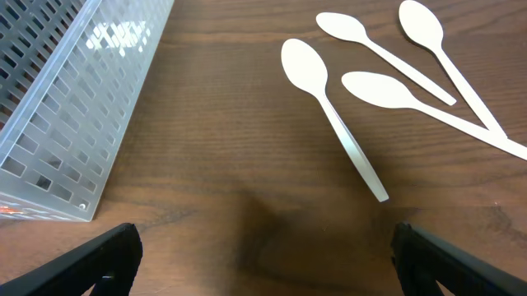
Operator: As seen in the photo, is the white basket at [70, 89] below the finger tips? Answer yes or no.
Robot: No.
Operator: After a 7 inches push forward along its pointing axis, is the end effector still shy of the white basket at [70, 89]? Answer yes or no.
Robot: No.
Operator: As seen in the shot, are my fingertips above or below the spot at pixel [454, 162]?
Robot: Below.
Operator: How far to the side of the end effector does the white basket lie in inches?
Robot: left by 4.9
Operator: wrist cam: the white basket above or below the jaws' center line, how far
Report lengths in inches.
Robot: up by 1.3
